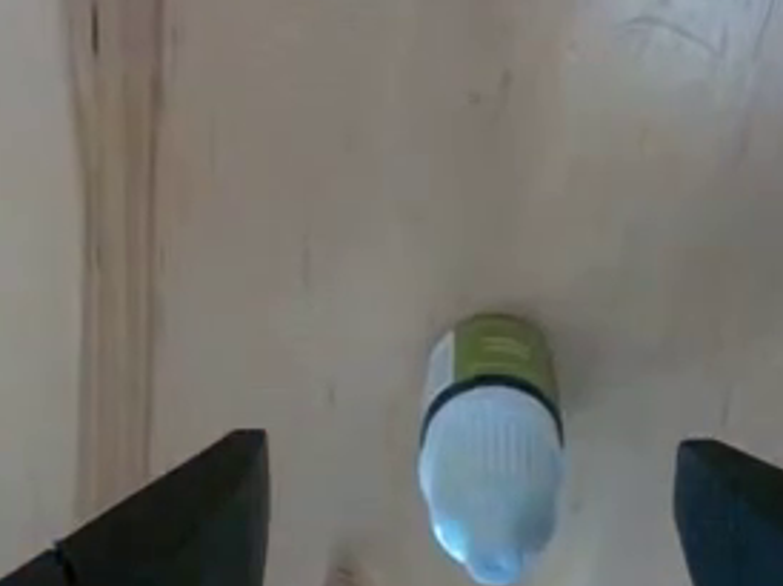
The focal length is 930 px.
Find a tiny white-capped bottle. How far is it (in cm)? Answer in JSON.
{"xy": [492, 461], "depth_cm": 10.9}
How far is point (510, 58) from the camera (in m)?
0.126
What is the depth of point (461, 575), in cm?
15.7
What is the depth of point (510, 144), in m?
0.130
